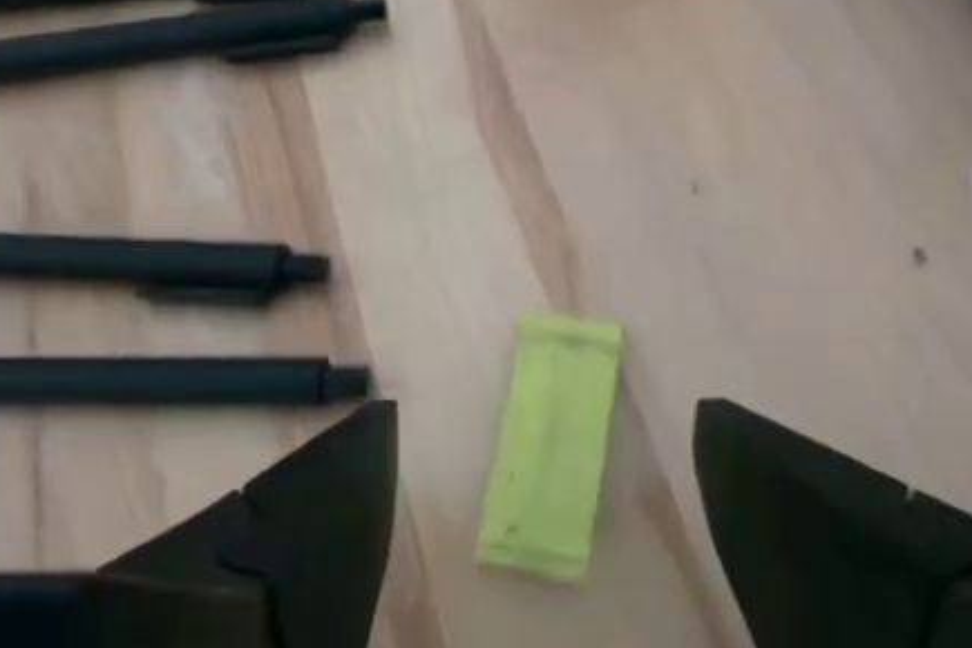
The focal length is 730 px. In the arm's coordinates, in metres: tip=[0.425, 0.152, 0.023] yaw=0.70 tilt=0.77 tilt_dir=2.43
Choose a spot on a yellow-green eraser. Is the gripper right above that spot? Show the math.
Yellow-green eraser: pixel (544, 490)
Where the gripper would land: (554, 463)
Gap right in the picture ≈ -0.003 m
Gap up in the picture ≈ -0.005 m
Picture right, in the arm's axes = (cos(yaw), sin(yaw)) = (cos(0.70), sin(0.70)) = (0.765, 0.644)
Picture up, in the arm's axes = (-sin(yaw), cos(yaw)) = (-0.644, 0.765)
Move = gap right × picture right + gap up × picture up = -0.003 × (0.765, 0.644) + (-0.005) × (-0.644, 0.765) = (0.001, -0.006) m
Target = tip + move = (0.425, 0.152) + (0.001, -0.006) = (0.426, 0.146) m
Length of the move = √(0.001² + (-0.006)²) = 0.006 m
Lined up (within 0.02 m)? 0.006 < 0.02, so yes
